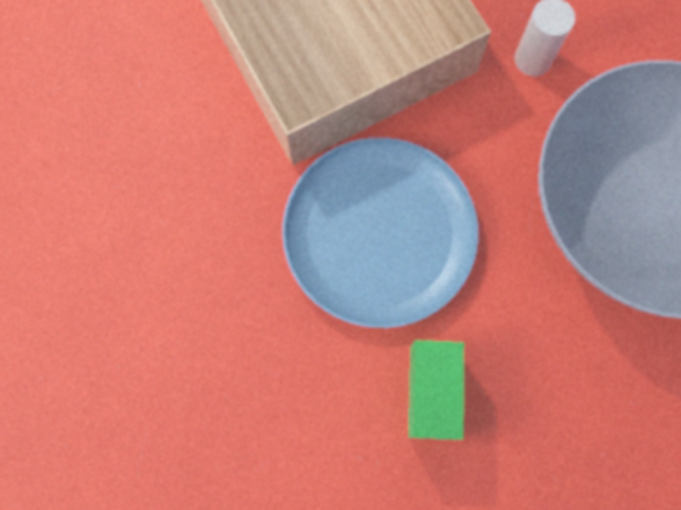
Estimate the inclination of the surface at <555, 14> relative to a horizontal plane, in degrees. about 0°
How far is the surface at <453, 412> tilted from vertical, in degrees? about 89°
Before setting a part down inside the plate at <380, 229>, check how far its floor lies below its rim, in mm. about 12 millimetres
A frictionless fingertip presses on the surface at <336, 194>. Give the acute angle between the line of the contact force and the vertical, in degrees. about 0°
